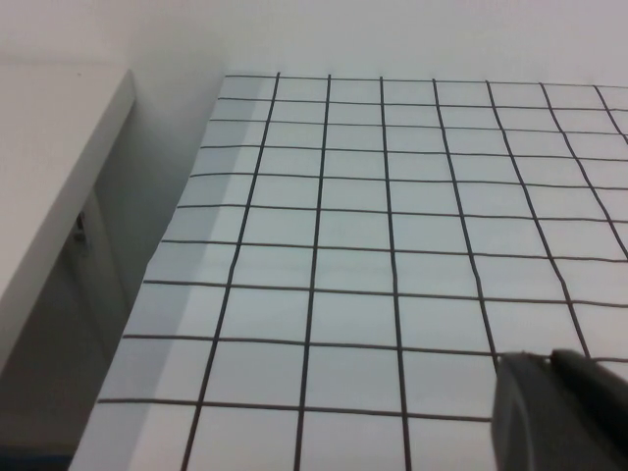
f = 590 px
the white ledge seen at (60, 147) camera distance: 0.481 meters.
more remote of the spot at (315, 427) and the spot at (468, 311): The spot at (468, 311).
nearer to lens (the spot at (405, 320) / the spot at (156, 420)): The spot at (156, 420).
the spot at (290, 264) depth: 0.396 meters.
